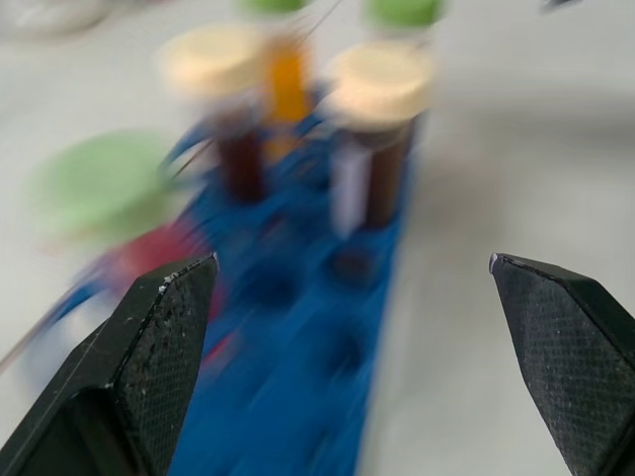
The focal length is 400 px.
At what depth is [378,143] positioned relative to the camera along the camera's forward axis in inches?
6.38

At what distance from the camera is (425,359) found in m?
0.192

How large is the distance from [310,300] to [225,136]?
85 millimetres

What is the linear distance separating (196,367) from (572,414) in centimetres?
7.2

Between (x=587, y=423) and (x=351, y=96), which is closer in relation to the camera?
(x=587, y=423)

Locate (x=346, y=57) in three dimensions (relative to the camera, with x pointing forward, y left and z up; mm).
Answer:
(158, -12, 72)

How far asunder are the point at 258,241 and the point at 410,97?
0.101 meters

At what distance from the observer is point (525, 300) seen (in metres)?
0.086

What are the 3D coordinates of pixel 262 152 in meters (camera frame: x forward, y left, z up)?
(0.198, 0.027, 0.042)

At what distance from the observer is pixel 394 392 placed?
0.184 meters

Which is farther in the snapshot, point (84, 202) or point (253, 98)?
point (253, 98)

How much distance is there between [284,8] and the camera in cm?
20.1

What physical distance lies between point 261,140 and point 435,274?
0.118m

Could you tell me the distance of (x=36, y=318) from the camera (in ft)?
0.708

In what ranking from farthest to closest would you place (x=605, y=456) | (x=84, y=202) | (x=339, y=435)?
1. (x=339, y=435)
2. (x=84, y=202)
3. (x=605, y=456)

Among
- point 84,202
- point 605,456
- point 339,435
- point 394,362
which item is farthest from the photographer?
point 394,362

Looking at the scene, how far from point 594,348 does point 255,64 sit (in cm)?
14.7

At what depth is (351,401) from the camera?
0.508ft

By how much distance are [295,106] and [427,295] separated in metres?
0.139

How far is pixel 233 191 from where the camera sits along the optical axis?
0.692 feet

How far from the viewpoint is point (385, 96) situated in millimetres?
145

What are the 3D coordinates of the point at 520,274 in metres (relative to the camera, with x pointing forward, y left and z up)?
(0.089, -0.045, -0.008)

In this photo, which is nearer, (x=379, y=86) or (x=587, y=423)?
(x=587, y=423)
